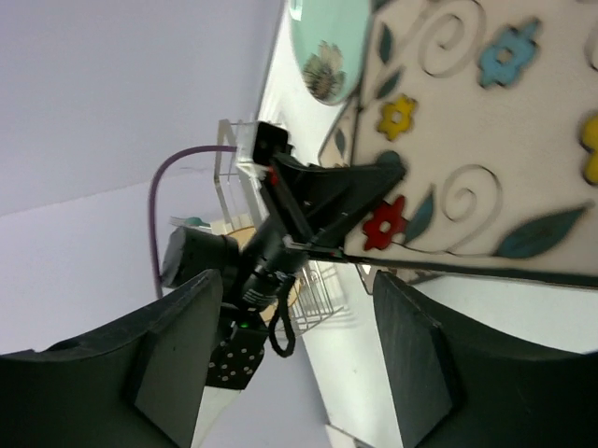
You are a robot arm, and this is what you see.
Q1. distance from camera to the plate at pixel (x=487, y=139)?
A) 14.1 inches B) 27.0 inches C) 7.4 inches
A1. C) 7.4 inches

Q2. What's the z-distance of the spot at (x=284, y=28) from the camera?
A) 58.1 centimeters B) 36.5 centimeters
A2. A) 58.1 centimeters

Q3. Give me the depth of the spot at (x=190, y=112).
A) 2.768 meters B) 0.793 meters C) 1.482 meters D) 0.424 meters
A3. B) 0.793 meters

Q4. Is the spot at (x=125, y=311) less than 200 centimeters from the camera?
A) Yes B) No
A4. A) Yes

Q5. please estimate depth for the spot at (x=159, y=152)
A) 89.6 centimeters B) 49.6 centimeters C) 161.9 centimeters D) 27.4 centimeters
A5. A) 89.6 centimeters

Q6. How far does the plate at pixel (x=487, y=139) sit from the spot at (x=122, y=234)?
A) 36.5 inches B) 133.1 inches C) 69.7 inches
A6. A) 36.5 inches

